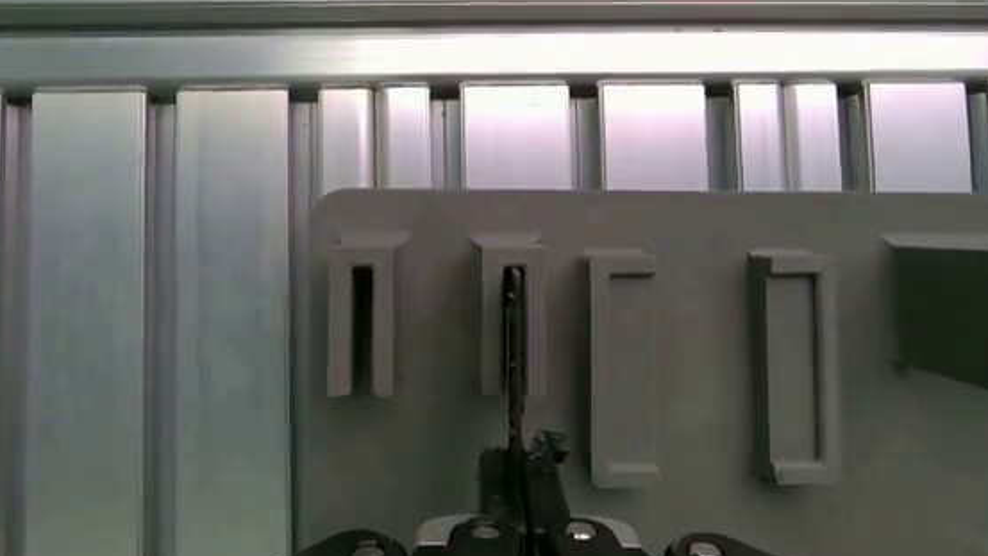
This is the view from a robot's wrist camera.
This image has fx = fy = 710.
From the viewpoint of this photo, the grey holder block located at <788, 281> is 185 millimetres away.
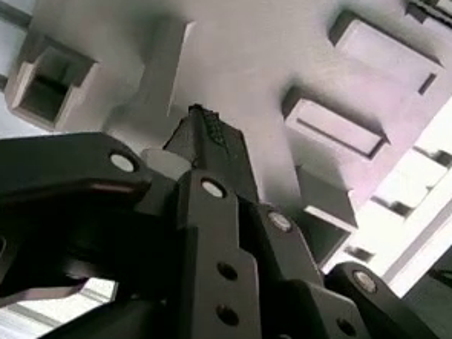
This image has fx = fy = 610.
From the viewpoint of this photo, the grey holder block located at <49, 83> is 326 millimetres away.
